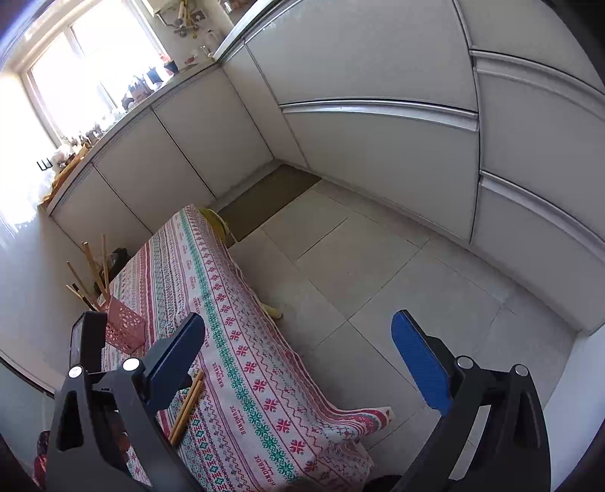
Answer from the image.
[INFO] measured depth of the spot at (250, 109): 0.98 metres
[INFO] measured depth of the spot at (450, 173): 0.38 metres
[INFO] measured depth of the spot at (373, 86): 0.38 metres
[INFO] measured depth of the spot at (184, 105): 0.86 metres
[INFO] measured depth of the spot at (307, 244): 0.81 metres
